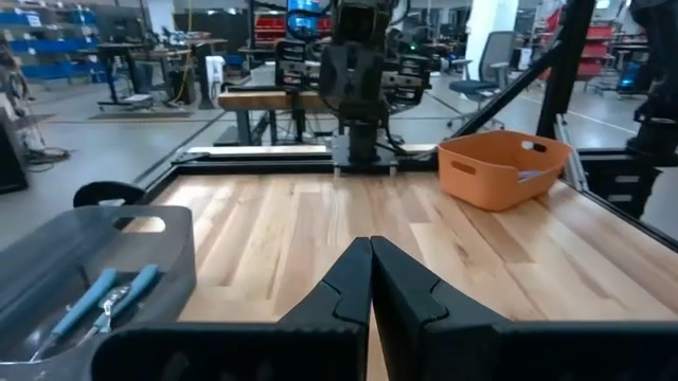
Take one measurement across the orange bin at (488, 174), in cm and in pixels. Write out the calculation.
Real span ≈ 19.2 cm
Edge pixels: (439, 170), (560, 170)
Span in pixels = 560 - 439 = 121 px
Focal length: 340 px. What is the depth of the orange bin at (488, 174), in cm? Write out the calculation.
Distance from the camera = focal length × real span / span in pixels = 340 × 19.2 / 121 = 54.0 cm
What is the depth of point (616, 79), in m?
4.94
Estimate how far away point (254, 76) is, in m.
1.91
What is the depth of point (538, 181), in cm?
53.1
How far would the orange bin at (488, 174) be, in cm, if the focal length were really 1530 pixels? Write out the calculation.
Distance from the camera = focal length × real span / span in pixels = 1530 × 19.2 / 121 = 242.8 cm
